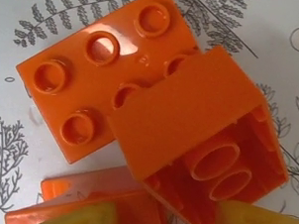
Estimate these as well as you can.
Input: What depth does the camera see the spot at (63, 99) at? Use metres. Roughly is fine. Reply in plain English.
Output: I'd say 0.11 meters.
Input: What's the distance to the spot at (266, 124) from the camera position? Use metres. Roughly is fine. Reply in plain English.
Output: 0.09 meters from the camera.
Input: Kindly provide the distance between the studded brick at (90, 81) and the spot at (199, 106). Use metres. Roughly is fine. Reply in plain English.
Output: I'd say 0.04 meters.
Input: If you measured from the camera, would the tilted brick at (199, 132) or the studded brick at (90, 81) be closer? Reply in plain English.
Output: The tilted brick is closer.
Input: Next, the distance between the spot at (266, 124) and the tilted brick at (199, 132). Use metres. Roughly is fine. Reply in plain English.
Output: Close to 0.02 meters.
